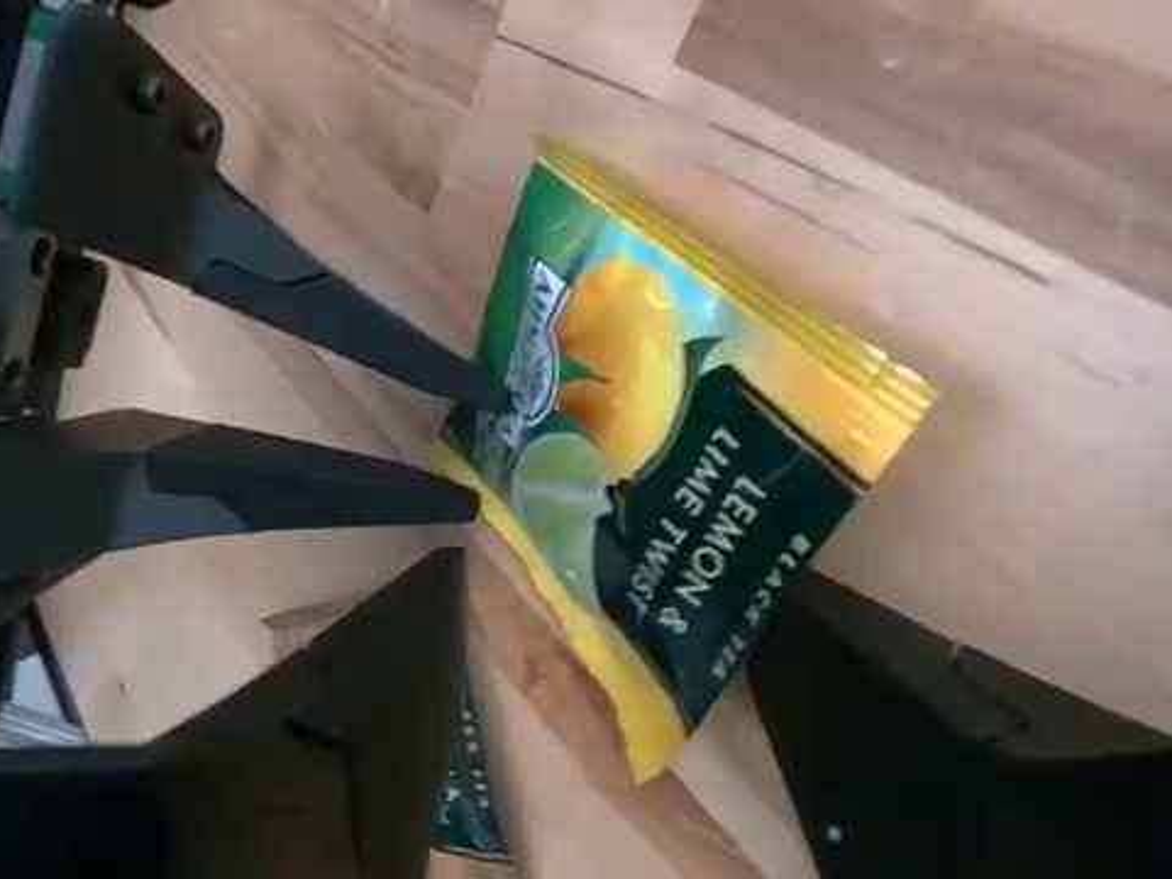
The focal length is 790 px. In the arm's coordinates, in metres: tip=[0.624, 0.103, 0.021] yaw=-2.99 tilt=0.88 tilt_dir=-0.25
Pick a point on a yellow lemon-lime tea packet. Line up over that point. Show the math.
Yellow lemon-lime tea packet: pixel (709, 418)
Going straight down, the gripper lands at: (655, 565)
Gap right in the picture ~ 0.009 m
Gap up in the picture ~ 0.021 m
Picture right, in the arm's axes = (cos(yaw), sin(yaw)) = (cos(-2.99), sin(-2.99)) = (-0.989, -0.151)
Picture up, in the arm's axes = (-sin(yaw), cos(yaw)) = (0.151, -0.989)
Move = gap right * picture right + gap up * picture up = 0.009 * (-0.989, -0.151) + 0.021 * (0.151, -0.989) = (-0.006, -0.022) m
New position = tip + move = (0.624, 0.103) + (-0.006, -0.022) = (0.618, 0.081) m
Length of the move = sqrt((-0.006)**2 + (-0.022)**2) = 0.023 m
Lined up already (within 0.02 m)? 0.023 >= 0.02, so no
